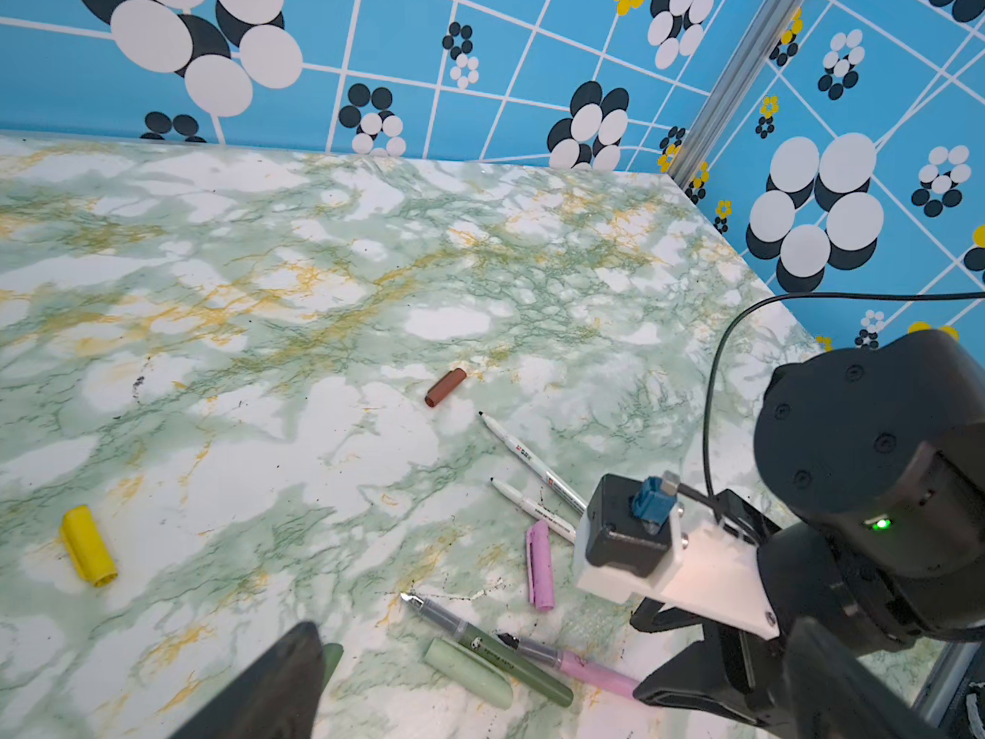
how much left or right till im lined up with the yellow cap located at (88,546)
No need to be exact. Left by 24cm.
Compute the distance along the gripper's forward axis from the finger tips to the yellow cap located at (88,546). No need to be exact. 13cm.
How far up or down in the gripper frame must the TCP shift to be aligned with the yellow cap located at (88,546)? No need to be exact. Down by 11cm.
